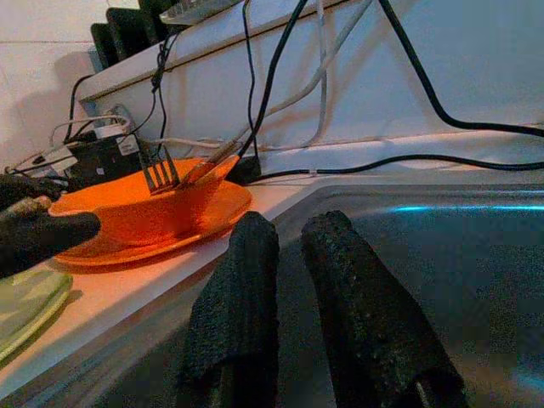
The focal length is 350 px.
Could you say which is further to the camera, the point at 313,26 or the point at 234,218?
the point at 313,26

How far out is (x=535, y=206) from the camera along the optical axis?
0.849ft

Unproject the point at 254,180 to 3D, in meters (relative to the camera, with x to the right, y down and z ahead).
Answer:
(-0.026, -0.028, 0.492)

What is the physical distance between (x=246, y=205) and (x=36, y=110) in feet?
1.998

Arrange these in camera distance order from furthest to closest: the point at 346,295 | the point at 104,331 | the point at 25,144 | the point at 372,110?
1. the point at 25,144
2. the point at 372,110
3. the point at 104,331
4. the point at 346,295

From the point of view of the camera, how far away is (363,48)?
374 millimetres

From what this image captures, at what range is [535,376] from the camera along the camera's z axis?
0.286 meters

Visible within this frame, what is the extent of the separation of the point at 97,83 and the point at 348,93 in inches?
22.04

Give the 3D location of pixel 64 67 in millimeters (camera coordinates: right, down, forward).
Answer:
(-460, -292, 748)

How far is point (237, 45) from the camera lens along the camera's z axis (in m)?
0.481

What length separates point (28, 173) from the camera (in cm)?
68.8

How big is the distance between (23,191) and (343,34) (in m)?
0.282

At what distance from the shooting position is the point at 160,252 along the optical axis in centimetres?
30.9

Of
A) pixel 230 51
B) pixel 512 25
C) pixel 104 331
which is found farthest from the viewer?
pixel 230 51

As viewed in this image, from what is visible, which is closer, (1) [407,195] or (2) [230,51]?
(1) [407,195]

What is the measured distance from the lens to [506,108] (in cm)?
31.8

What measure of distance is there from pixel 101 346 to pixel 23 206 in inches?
3.73

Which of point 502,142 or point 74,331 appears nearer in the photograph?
point 74,331

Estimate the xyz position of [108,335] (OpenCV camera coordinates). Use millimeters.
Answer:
(-104, 86, 215)

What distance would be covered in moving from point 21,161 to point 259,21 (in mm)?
549

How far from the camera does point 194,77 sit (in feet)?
1.825

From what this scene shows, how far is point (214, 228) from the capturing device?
32.9cm

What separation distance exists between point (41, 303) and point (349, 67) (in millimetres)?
372
